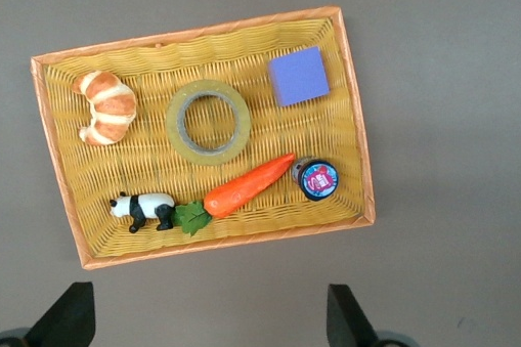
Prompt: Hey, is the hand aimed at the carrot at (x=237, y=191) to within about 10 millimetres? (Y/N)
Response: N

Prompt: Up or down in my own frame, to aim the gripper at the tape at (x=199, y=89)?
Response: up

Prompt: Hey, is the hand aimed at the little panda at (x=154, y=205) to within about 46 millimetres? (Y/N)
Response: N

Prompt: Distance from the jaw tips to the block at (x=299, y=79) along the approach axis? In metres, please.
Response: approx. 0.340 metres

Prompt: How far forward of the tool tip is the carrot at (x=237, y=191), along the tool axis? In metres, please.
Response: approx. 0.376 metres

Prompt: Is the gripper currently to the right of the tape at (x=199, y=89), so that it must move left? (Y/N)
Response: Y

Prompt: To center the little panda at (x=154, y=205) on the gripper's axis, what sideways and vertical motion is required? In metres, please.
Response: 0.102 metres to the left, 0.035 metres down

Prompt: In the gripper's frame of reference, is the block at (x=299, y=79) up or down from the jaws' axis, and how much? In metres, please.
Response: 0.130 metres up

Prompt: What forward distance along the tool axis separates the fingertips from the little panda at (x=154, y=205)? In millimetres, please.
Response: approx. 375 millimetres

